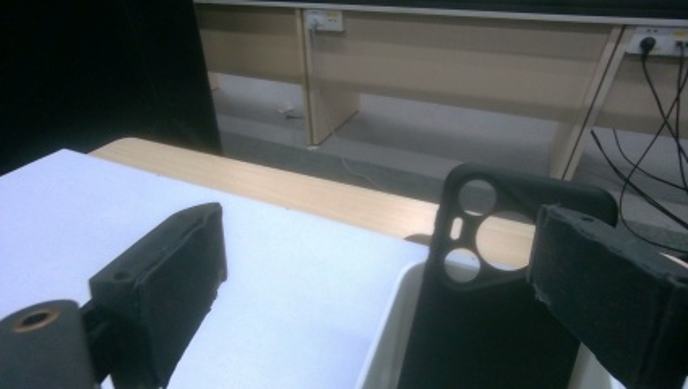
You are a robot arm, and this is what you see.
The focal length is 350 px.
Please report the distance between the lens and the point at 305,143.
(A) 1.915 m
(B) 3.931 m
(A) 1.915 m
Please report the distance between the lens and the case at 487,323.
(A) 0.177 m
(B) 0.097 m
(A) 0.177 m
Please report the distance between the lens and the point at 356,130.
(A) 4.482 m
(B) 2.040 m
(B) 2.040 m
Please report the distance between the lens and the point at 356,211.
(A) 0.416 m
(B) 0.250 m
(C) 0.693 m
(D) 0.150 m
(A) 0.416 m
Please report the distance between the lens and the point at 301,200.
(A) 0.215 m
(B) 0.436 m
(B) 0.436 m
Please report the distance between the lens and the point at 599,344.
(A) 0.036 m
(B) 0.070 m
(B) 0.070 m
